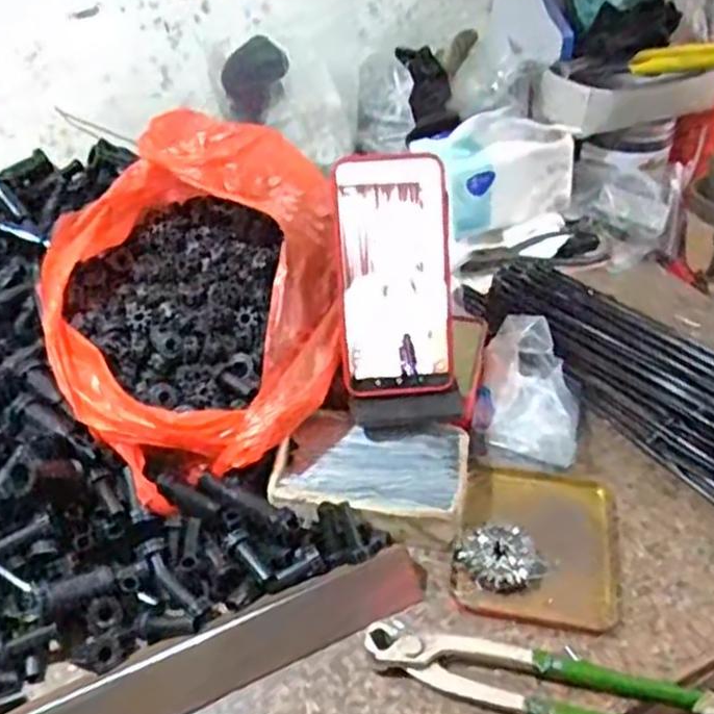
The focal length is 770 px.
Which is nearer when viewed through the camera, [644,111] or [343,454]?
[343,454]

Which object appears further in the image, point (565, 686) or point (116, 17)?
point (116, 17)

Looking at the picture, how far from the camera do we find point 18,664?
1.455 feet

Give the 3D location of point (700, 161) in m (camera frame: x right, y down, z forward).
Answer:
(0.399, -0.226, 0.889)

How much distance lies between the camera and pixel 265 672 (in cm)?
45.2

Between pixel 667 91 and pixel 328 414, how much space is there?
56.5 centimetres

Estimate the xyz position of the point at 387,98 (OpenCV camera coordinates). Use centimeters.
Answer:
(3.1, -26.0, 77.2)

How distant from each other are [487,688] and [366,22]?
699mm

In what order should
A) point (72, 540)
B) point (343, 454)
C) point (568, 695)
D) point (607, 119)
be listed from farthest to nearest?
point (607, 119)
point (343, 454)
point (72, 540)
point (568, 695)

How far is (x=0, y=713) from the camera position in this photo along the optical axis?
430mm

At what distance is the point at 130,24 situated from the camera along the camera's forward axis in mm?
737

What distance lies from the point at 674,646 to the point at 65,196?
626 mm

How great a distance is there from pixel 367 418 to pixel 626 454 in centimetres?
20.3

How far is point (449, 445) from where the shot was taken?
1.801 feet

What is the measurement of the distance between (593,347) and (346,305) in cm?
22.6

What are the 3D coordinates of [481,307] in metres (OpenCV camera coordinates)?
(0.113, -0.045, 0.696)

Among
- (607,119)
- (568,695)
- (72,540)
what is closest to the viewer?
(568,695)

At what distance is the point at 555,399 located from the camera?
0.557 meters

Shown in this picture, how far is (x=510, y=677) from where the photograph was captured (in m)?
0.441

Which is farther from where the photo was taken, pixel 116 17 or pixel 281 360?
pixel 116 17

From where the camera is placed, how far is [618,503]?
1.802 ft

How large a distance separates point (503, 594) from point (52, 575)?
28.0 centimetres

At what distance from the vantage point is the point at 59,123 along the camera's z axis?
2.479ft
